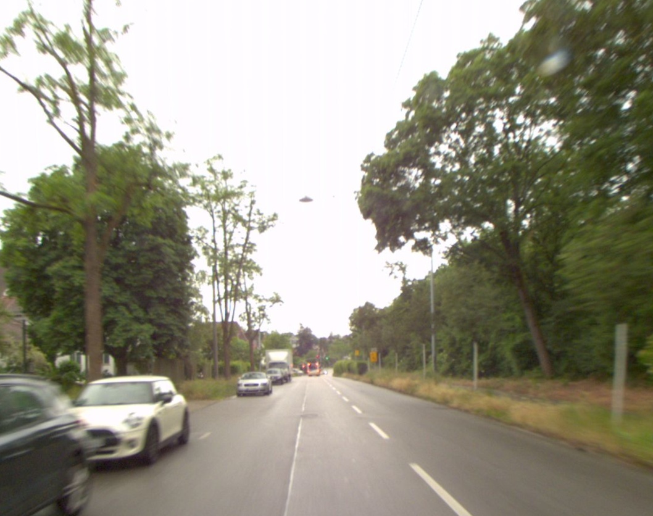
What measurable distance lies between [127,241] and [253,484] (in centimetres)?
2614

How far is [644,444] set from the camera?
807cm

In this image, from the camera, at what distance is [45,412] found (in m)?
5.52

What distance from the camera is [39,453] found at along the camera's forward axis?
193 inches

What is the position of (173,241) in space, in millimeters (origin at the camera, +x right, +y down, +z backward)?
(-9175, -891, -33746)

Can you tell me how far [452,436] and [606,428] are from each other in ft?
10.6

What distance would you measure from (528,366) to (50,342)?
29458 mm

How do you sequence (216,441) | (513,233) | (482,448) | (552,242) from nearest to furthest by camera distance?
(482,448) < (216,441) < (513,233) < (552,242)

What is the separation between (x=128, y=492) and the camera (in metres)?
7.19

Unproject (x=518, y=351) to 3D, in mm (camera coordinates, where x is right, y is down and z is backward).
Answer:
(11156, 5511, -32812)

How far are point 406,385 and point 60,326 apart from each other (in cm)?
1855

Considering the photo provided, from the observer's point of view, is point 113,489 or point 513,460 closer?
point 113,489

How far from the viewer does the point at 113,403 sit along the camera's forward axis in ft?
32.2

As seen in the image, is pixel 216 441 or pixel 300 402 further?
pixel 300 402

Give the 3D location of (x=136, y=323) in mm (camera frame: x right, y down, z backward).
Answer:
(-10299, 3523, -29742)

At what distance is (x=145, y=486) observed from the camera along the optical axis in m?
7.48

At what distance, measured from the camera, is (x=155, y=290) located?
118ft

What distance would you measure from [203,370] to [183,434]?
120 ft

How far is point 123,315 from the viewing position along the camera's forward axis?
29393 mm

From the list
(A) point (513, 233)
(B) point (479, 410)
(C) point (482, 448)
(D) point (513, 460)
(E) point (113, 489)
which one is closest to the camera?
(E) point (113, 489)

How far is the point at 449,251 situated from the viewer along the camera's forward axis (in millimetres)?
31284

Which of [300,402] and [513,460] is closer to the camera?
[513,460]

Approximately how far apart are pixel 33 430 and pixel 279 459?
16.2ft
